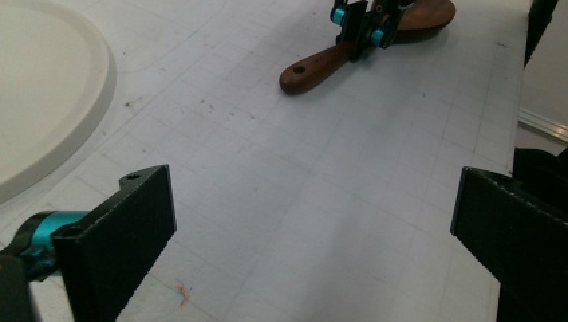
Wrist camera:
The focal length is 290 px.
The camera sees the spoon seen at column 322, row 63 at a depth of 8.9 inches.
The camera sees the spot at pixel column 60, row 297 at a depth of 5.4 inches.
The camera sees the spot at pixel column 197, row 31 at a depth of 10.1 inches.
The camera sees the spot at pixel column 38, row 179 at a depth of 6.7 inches.
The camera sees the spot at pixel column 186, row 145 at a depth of 7.6 inches.
